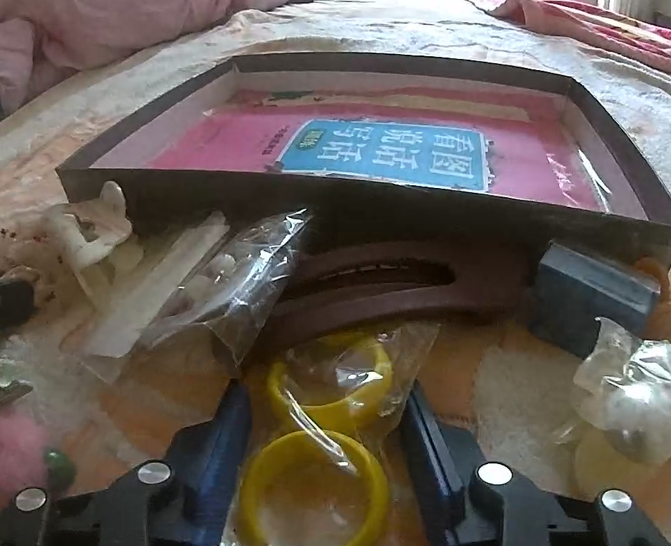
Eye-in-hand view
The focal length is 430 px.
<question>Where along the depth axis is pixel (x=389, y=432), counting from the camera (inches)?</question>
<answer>4.3</answer>
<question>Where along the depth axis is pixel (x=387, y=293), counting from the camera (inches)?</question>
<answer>5.2</answer>
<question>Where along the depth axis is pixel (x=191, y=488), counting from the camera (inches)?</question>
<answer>2.8</answer>
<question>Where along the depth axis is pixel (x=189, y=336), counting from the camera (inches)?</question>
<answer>4.3</answer>
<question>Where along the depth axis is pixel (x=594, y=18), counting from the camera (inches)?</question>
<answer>31.4</answer>
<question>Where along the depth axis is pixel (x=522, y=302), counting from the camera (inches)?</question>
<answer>5.4</answer>
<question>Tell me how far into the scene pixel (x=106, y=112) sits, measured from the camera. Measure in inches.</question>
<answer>15.3</answer>
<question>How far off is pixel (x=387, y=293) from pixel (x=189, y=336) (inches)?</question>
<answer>2.4</answer>
